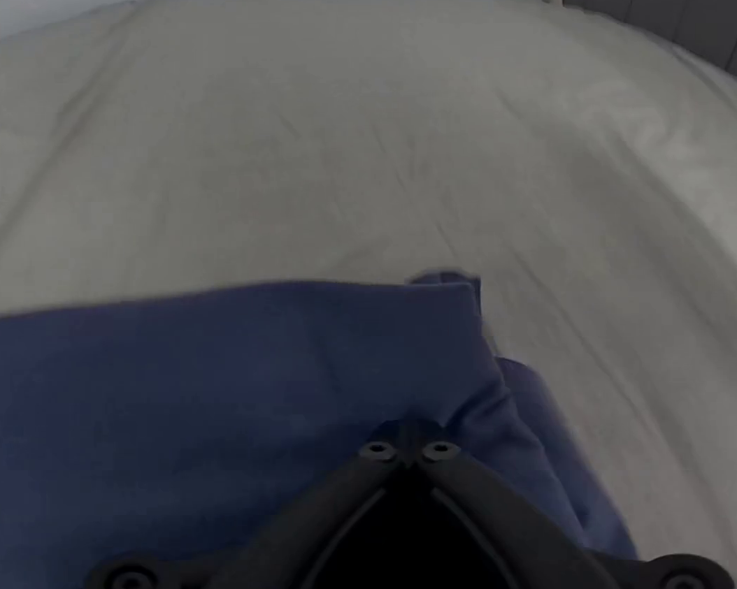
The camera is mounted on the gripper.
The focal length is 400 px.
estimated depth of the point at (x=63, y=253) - 0.187 m.
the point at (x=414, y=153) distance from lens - 0.268 m.
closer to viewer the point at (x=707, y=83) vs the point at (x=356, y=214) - The point at (x=356, y=214).
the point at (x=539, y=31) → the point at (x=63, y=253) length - 0.703 m.
